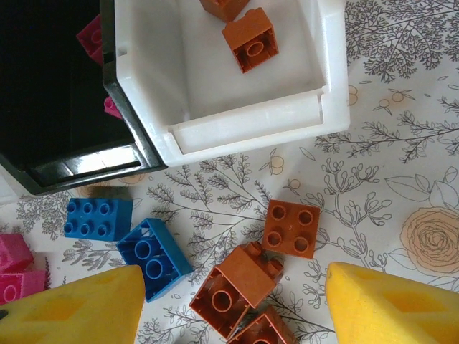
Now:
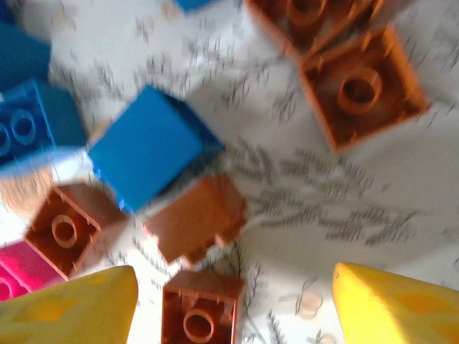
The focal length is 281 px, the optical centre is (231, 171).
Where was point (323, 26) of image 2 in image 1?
[237, 302]
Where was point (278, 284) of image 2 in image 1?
out of view
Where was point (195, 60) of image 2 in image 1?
[173, 320]
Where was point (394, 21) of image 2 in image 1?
[279, 283]
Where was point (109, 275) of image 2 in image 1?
on the gripper
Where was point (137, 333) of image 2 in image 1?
out of view
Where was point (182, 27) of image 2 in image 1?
[161, 300]
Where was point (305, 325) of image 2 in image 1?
out of view
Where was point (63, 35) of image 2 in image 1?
hidden
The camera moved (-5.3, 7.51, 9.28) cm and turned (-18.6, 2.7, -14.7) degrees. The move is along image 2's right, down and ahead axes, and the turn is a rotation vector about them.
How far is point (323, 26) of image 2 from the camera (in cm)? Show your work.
In image 1: (237, 302)
Lens distortion: small
Without the rotation = (237, 302) rotated by (18.6, -2.7, 14.7) degrees = (204, 199)
Shift in y = 199 - 26 = 173 px
Pixels from centre = 199 - 171 = 28 px
Depth = (focal length * move down - pixels from centre * move ahead) / shift = (281 * 7.51 - 28 * 9.28) / 173 = (2110.31 - 259.84) / 173 = 1850.47 / 173 = 10.7 cm
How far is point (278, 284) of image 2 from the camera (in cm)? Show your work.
In image 1: out of view, so can't triangulate
Estimated depth: about 12.5 cm
